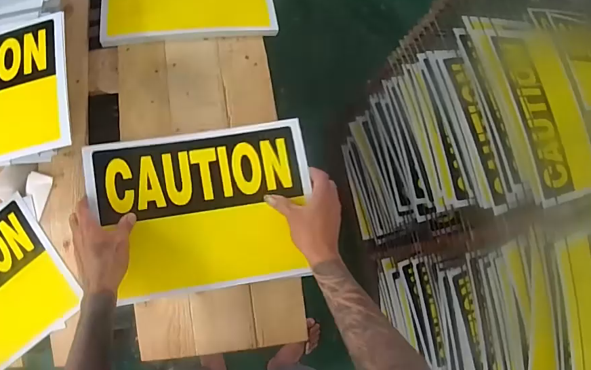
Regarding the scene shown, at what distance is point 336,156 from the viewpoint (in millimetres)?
1862

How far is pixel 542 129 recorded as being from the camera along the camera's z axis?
68.7 centimetres

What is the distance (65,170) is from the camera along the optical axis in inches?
26.53

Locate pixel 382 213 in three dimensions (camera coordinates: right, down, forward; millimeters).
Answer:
(280, 85, 1307)

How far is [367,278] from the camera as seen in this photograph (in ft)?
4.833

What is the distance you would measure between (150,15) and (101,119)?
9.01 inches

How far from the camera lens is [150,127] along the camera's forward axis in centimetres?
72.7

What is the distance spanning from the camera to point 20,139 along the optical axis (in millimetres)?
520

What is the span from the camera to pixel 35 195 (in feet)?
2.110

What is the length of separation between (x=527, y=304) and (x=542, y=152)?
294 millimetres

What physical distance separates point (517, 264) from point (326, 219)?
45.1 centimetres

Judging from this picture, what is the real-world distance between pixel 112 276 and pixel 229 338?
0.272 metres

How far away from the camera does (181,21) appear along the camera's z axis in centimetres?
74.4

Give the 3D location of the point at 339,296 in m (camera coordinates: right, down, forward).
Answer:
(0.060, 0.143, 0.528)

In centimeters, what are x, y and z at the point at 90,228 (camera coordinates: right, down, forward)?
(-27.8, 5.5, 51.5)

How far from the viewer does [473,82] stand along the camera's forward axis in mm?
802
